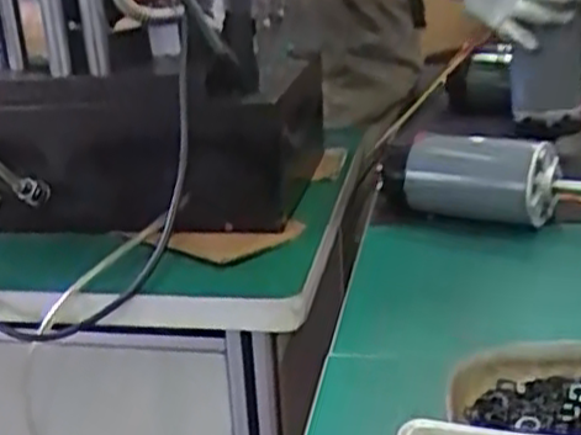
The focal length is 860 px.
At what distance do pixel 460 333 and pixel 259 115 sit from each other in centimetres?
32.2

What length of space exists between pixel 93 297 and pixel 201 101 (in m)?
0.220

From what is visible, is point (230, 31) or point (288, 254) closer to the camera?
point (288, 254)

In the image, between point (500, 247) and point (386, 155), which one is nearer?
point (500, 247)

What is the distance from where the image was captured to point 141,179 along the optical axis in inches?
31.08

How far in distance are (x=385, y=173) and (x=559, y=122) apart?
0.659 ft

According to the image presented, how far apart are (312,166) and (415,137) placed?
0.231 metres

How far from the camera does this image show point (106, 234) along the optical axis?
83.2 centimetres

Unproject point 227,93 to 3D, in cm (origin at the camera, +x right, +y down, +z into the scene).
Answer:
(-6.0, -11.9, 81.5)

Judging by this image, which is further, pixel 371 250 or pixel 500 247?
pixel 371 250

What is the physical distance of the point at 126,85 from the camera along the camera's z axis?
795mm

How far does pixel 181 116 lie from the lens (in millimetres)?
770

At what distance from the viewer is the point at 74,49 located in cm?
83.9

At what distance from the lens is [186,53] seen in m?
0.812

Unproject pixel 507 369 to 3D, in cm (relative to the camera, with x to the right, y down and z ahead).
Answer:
(14.0, 9.8, 56.2)

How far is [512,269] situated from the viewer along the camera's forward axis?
2.575 feet

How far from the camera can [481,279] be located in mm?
811

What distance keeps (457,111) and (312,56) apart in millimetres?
228

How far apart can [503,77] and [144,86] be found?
530 millimetres

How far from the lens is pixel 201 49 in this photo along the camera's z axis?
2.640 feet

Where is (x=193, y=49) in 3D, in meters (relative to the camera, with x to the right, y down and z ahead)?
(-0.093, -0.159, 0.812)
